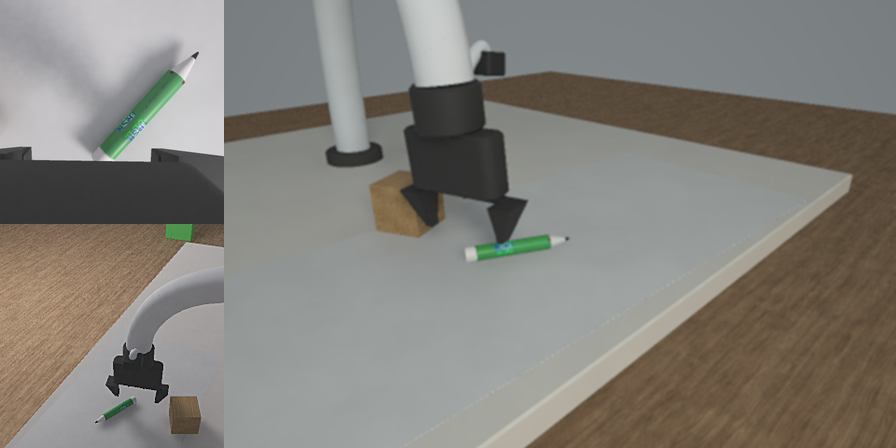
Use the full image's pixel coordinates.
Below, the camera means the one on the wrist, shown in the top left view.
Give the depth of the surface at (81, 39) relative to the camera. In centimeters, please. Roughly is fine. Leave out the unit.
17

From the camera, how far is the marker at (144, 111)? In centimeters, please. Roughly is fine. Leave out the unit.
17

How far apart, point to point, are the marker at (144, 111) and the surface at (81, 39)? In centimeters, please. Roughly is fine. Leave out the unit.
7

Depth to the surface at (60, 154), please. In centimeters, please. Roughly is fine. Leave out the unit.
18

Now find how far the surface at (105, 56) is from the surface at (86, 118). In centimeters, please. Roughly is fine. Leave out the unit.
5

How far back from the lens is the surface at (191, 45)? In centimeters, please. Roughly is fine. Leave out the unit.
18

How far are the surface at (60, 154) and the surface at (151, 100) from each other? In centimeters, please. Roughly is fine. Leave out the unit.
9

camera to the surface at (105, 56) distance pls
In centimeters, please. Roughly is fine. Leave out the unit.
17

